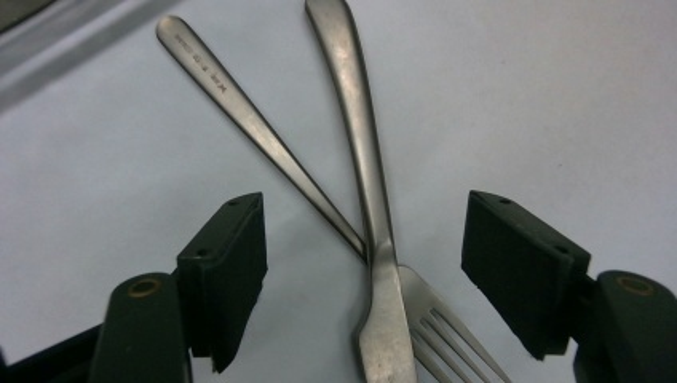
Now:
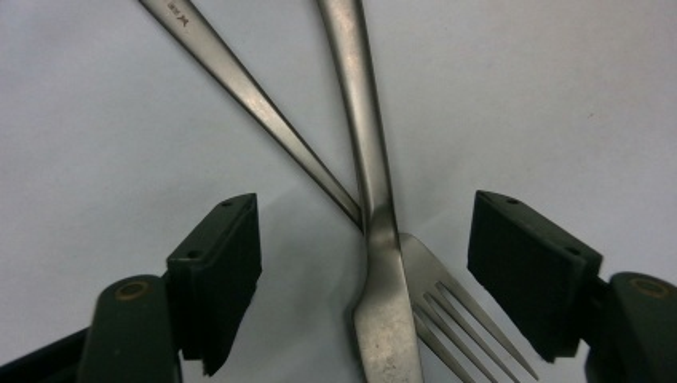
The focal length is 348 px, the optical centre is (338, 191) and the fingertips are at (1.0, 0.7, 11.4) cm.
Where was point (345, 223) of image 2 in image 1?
[350, 254]
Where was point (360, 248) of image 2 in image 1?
[363, 277]
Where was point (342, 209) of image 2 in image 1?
[347, 242]
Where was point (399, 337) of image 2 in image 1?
[399, 358]
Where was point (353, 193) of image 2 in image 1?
[358, 230]
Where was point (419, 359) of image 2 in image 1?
[416, 378]
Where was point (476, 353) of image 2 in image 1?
[466, 372]
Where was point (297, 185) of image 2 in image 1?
[301, 212]
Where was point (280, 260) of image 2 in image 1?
[291, 285]
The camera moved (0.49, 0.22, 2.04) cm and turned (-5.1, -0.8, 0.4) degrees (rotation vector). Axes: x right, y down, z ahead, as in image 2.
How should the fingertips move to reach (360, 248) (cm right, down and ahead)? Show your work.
Same point in image 1: (363, 277)
Lens distortion: small
Without the rotation = (363, 277) rotated by (5.1, 0.8, -0.4) degrees = (368, 245)
Parallax in x = 368 − 360 = 8 px, too small to triangulate
Depth ≈ 12.3 cm
Right of the camera = (x − centre x) × depth ÷ focal length = (360 − 338) × 12.3 ÷ 348 = 0.8 cm
Down from the camera = (y − centre y) × depth ÷ focal length = (248 − 191) × 12.3 ÷ 348 = 2.0 cm
Offset = (right, down, depth) − fingertips = (0.8, 2.0, 12.3) − (1.0, 0.7, 11.4) = (-0.2, 1.3, 0.9) cm
Between the fingers? maybe
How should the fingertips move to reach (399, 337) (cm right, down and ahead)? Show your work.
Same point in image 1: (399, 358)
Lens distortion: small, but the shift is too small to rely on once the turn is undone
Depth ≈ 12.0 cm
Right of the camera = (x − centre x) × depth ÷ focal length = (399 − 338) × 12.0 ÷ 348 = 2.1 cm
Down from the camera = (y − centre y) × depth ÷ focal length = (337 − 191) × 12.0 ÷ 348 = 5.0 cm
Offset = (right, down, depth) − fingertips = (2.1, 5.0, 12.0) − (1.0, 0.7, 11.4) = (1.1, 4.3, 0.6) cm
Between the fingers? no
